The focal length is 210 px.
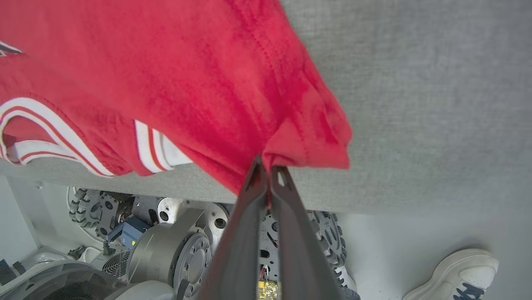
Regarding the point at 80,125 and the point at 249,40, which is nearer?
the point at 249,40

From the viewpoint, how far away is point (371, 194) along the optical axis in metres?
0.143

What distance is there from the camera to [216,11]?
0.100m

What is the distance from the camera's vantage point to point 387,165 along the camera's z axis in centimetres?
13.2

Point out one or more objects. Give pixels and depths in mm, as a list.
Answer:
- garment (187,63): 114 mm

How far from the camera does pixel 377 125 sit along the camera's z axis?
4.86 inches

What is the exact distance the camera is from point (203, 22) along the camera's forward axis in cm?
10.3

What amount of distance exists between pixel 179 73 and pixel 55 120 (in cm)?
12.7

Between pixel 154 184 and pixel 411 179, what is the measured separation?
21.4 centimetres

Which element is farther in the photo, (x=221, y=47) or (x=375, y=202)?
(x=375, y=202)

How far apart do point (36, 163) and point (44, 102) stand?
0.372 feet

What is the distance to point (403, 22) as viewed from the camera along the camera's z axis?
10.0 cm

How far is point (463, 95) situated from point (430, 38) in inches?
1.48

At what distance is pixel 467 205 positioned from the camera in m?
0.133

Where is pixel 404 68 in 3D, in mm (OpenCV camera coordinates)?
(76, -43, 109)

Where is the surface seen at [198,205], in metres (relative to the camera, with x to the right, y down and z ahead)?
(-0.158, 0.135, 0.482)

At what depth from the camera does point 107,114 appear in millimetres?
149

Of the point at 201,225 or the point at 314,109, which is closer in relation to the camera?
the point at 314,109
